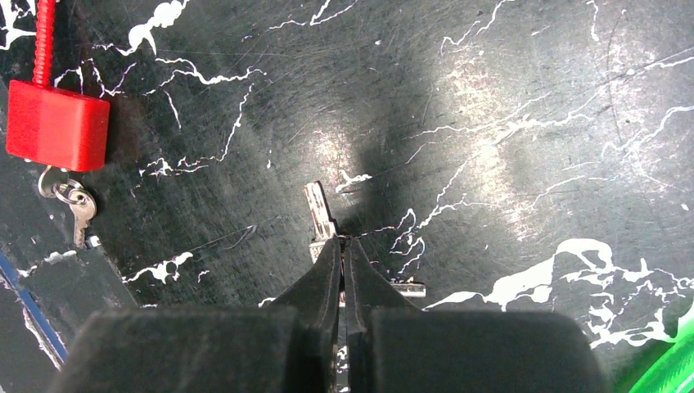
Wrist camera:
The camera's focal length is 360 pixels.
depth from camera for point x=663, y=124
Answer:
Somewhere near 0.124 m.
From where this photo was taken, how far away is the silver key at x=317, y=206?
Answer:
Close to 0.152 m.
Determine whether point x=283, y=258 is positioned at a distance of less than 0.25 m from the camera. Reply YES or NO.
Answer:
YES.
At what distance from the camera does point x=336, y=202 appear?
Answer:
That's 0.151 m.
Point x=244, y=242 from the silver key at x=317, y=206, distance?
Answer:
The distance is about 0.041 m.
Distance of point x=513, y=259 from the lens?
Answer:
0.145 m.
